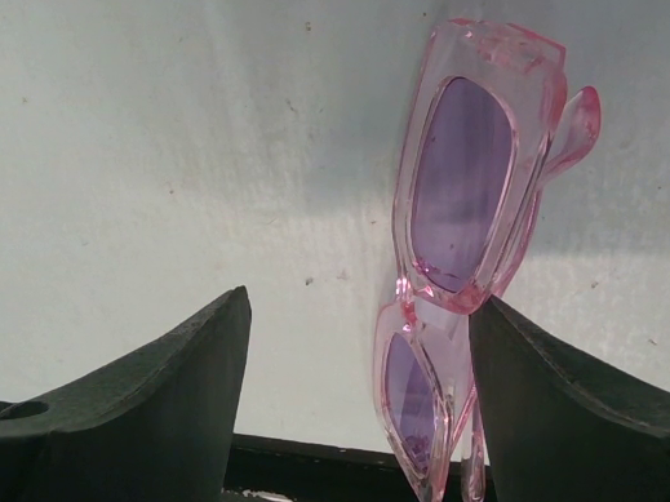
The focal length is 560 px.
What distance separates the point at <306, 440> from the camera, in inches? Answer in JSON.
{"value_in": 9.2}
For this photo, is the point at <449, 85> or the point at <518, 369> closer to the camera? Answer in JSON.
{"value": "point at <518, 369>"}
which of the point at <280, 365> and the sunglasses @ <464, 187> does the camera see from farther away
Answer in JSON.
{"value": "point at <280, 365>"}
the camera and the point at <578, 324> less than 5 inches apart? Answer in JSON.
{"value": false}
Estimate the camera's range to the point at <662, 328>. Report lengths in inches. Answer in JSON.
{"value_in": 6.2}
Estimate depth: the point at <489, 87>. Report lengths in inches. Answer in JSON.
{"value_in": 5.2}
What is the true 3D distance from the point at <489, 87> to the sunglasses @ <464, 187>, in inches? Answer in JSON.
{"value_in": 1.1}
